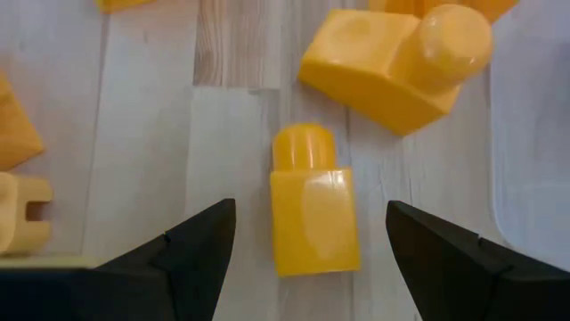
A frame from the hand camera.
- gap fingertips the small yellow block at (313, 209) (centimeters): 0.2
